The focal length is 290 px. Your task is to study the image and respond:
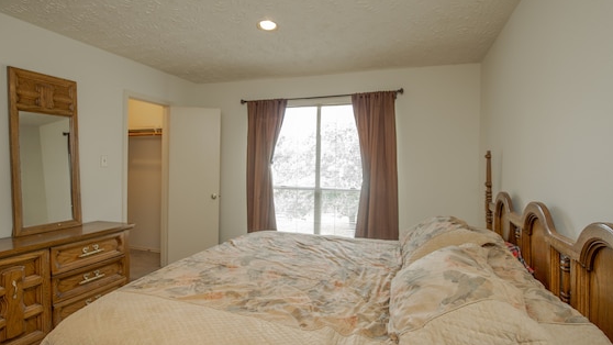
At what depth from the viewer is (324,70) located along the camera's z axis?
3.40 metres

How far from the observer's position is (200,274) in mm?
1631

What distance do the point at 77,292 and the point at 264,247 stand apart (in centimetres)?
154

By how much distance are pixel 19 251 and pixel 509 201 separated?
131 inches

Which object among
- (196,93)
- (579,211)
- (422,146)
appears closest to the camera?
(579,211)

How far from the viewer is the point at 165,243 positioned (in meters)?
3.77

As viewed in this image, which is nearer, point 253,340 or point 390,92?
point 253,340

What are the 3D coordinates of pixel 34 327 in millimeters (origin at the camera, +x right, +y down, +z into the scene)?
(-1917, 1094, 2072)

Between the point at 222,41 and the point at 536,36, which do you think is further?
the point at 222,41

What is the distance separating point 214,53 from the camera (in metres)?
2.93

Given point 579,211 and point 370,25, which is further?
point 370,25

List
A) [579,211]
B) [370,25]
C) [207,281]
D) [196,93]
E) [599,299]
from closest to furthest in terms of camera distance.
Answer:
[599,299] < [579,211] < [207,281] < [370,25] < [196,93]

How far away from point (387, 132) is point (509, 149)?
1.33 m

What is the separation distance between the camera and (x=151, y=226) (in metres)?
4.62

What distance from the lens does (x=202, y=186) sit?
12.5 ft

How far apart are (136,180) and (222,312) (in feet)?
13.9

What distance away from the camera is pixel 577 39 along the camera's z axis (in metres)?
1.17

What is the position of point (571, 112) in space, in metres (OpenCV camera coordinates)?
(1.14, -0.26, 1.22)

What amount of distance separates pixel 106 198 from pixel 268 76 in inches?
90.0

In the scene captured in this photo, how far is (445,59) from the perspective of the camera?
2.97m

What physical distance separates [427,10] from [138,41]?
2.51 metres

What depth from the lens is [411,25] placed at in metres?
2.26

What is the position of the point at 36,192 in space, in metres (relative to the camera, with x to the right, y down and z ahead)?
(-2.22, 0.16, 2.39)
